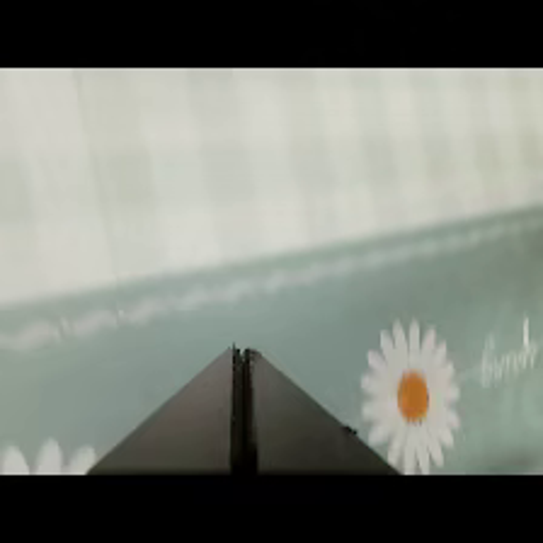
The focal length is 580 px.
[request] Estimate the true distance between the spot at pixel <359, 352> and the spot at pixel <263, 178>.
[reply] 0.161 m
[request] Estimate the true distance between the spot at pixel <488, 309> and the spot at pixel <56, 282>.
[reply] 0.412 m
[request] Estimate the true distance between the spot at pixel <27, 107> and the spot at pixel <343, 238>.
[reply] 0.252 m
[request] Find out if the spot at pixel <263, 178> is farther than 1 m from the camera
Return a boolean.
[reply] false
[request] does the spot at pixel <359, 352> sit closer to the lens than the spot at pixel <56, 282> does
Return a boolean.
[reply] false
